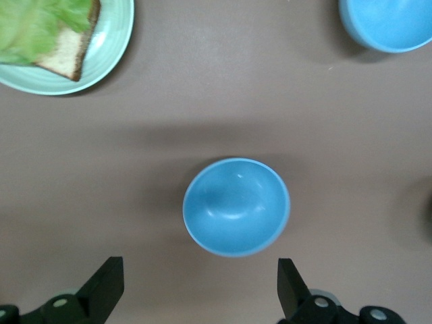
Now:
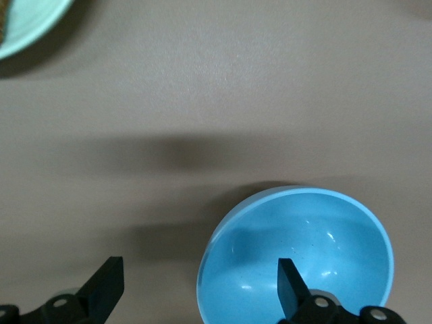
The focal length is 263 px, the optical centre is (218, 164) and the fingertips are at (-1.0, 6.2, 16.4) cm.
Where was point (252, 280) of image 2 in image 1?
[215, 213]
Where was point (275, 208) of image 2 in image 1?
[225, 170]
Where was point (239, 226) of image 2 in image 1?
[205, 181]
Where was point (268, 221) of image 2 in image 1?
[222, 178]
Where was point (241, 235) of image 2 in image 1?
[207, 186]
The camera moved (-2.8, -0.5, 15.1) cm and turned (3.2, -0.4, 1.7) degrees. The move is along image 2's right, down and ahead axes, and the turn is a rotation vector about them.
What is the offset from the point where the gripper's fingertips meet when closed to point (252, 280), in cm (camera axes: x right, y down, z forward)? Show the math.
In image 1: (215, 213)
Lens distortion: small
Corrected for the turn = (215, 213) rotated by (-3.2, 0.4, -1.7) degrees = (219, 228)
Shift in y = 228 - 280 = -52 px
Pixels from centre = 228 - 164 = 64 px
Depth = (focal length × move down - pixels from centre × move ahead) / shift = (263 × (-0.5) - 64 × 15.1) / (-52) = (-131.5 - 966.4) / (-52) = -1097.9 / (-52) = 21.1 cm
Right of the camera = (x - centre x) × depth / focal length = (252 - 218) × 21.1 / 263 = 2.7 cm
Down from the camera = (y - centre y) × depth / focal length = (280 - 164) × 21.1 / 263 = 9.3 cm
Offset = (right, down, depth) - fingertips = (2.7, 9.3, 21.1) - (-1.0, 6.2, 16.4) = (3.7, 3.1, 4.7) cm
Would closing now pinch that exact spot? no
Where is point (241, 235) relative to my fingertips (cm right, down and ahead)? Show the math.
In image 1: (207, 186)
Lens distortion: small
Corrected for the turn = (207, 186) rotated by (-3.2, 0.4, -1.7) degrees = (210, 201)
Shift in y = 201 - 235 = -34 px
Pixels from centre = 201 - 164 = 37 px
Depth = (focal length × move down - pixels from centre × move ahead) / shift = (263 × (-0.5) - 37 × 15.1) / (-34) = (-131.5 - 558.7) / (-34) = -690.2 / (-34) = 20.3 cm
Right of the camera = (x - centre x) × depth / focal length = (241 - 218) × 20.3 / 263 = 1.8 cm
Down from the camera = (y - centre y) × depth / focal length = (235 - 164) × 20.3 / 263 = 5.5 cm
Offset = (right, down, depth) - fingertips = (1.8, 5.5, 20.3) - (-1.0, 6.2, 16.4) = (2.8, -0.7, 3.9) cm
Would closing now pinch that exact spot? no
